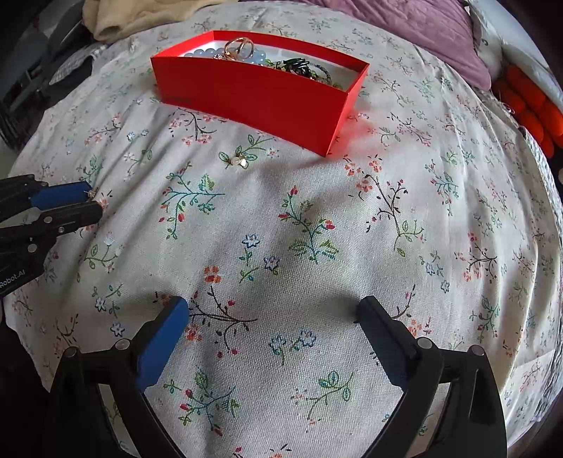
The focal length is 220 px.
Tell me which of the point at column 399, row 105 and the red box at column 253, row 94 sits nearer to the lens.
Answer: The red box at column 253, row 94
